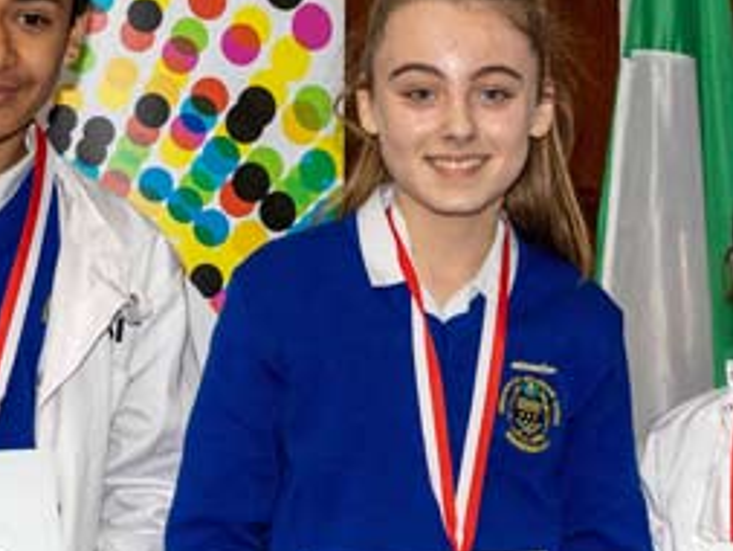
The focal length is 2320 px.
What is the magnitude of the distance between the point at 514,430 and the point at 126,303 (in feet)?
1.85

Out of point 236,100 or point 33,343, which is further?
point 236,100

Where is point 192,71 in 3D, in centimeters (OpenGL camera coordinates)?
(-29, 35, -402)

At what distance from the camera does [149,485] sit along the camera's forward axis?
123 inches

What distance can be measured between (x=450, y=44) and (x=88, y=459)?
713 millimetres

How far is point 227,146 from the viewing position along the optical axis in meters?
4.03

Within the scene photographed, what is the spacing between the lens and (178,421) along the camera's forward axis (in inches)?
125

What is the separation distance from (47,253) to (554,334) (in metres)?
0.67

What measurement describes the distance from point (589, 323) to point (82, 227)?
682 mm

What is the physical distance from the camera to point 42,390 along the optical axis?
3.02 metres

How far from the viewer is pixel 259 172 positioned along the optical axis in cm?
404

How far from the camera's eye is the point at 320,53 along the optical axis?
408 centimetres

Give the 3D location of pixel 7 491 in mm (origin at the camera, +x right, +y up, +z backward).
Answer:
(-430, -261, -2866)

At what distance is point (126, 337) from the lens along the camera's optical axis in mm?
3127

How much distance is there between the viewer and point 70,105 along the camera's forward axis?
3.99m

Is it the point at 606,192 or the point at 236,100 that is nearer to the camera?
the point at 236,100

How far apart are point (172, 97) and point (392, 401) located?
1313 mm

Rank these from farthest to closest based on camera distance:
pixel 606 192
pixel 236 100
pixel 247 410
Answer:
1. pixel 606 192
2. pixel 236 100
3. pixel 247 410

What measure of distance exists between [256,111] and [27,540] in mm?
1335

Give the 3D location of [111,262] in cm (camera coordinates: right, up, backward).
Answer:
(-33, 2, -309)

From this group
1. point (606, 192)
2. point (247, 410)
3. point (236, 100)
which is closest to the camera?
point (247, 410)

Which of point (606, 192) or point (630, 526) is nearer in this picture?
point (630, 526)

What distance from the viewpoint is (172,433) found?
124 inches
